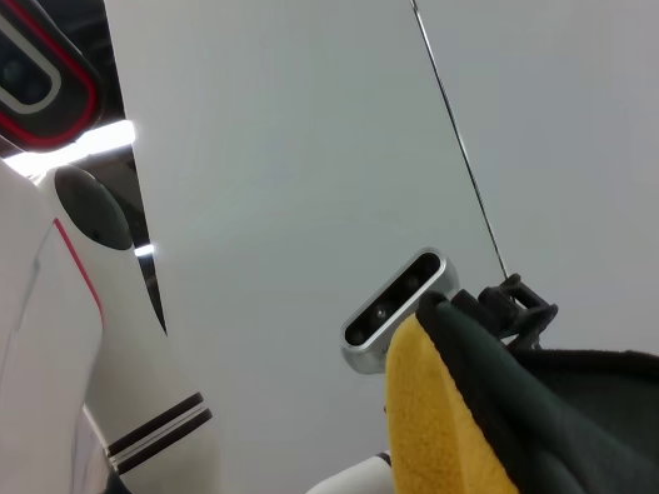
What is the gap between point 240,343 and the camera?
86.2 cm

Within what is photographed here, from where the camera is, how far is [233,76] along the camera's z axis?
0.972 meters

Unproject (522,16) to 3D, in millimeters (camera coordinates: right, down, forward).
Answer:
(234, -280, 915)

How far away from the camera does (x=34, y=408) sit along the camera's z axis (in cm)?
33.9

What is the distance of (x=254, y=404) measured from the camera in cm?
83.9

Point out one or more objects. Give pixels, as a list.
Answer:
- towel [450,428]

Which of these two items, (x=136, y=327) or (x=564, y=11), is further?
(x=564, y=11)

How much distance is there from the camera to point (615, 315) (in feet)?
2.597

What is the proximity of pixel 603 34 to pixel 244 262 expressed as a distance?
50.0cm

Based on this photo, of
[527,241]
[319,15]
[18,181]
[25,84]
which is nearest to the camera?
[25,84]

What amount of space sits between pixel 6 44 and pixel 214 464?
1.040 ft

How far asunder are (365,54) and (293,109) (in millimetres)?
115

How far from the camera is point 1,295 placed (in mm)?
332

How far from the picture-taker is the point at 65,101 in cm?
33.5

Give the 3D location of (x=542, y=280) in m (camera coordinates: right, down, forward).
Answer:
(0.231, 0.037, 0.819)

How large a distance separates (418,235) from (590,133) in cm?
22.7

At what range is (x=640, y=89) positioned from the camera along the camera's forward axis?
2.808 feet

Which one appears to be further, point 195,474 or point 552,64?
point 552,64
